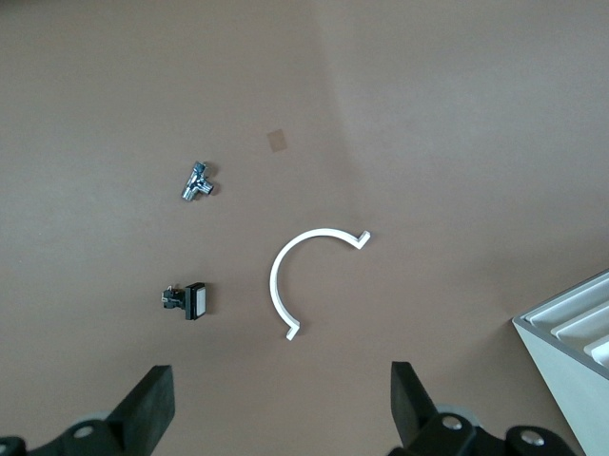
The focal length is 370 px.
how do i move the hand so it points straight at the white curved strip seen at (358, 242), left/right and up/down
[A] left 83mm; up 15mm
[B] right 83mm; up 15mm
[B] right 83mm; up 15mm
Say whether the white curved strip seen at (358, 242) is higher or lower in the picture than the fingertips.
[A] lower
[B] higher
[B] higher
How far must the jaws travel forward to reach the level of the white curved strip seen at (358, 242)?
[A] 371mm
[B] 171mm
[A] 371mm
